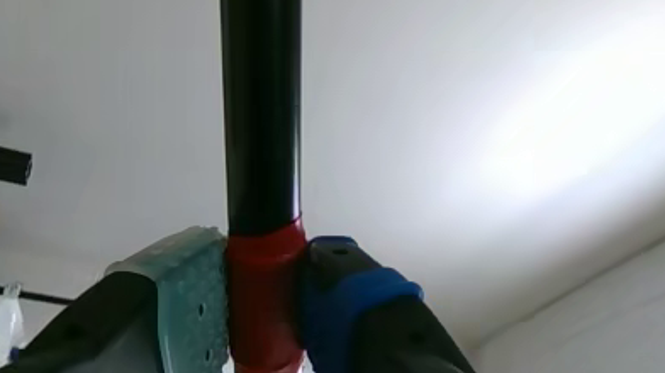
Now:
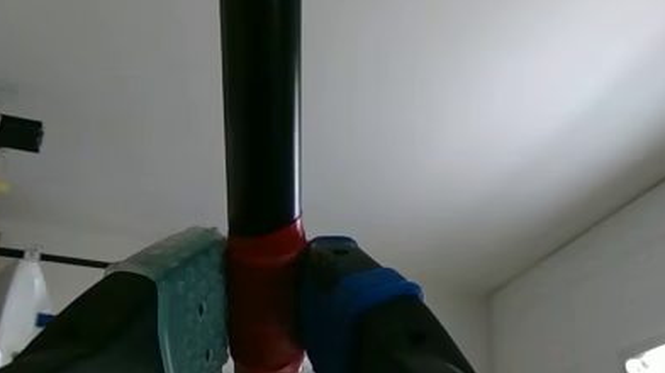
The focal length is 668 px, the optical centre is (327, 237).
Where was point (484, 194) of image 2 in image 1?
[477, 247]
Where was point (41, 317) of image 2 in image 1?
[15, 351]
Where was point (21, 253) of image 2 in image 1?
out of view
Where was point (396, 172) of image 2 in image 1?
[390, 221]
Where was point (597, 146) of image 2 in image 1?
[595, 206]
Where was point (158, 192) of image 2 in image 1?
[146, 229]
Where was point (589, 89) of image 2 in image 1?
[590, 150]
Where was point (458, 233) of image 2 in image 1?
[449, 284]
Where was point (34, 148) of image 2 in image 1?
[22, 180]
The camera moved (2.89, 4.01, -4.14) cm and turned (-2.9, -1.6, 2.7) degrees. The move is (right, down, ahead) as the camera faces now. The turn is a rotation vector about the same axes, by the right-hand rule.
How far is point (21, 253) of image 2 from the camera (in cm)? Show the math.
Match in image 1: out of view, so can't triangulate
Depth ≈ 158.9 cm
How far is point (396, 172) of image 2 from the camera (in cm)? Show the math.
Match in image 1: (390, 221)
Lens distortion: small
Corrected for the turn = (390, 221) rotated by (2.9, 1.6, -2.7) degrees = (407, 184)
Disparity in y = 184 − 172 = 12 px
Pixels from centre = 184 − 237 = -53 px
Depth = (focal length × move down − pixels from centre × move ahead) ÷ disparity = (668 × 4.01 − (-53) × (-4.14)) ÷ 12 = (2678.68 − 219.42) ÷ 12 = 2459.26 ÷ 12 = 204.9 cm
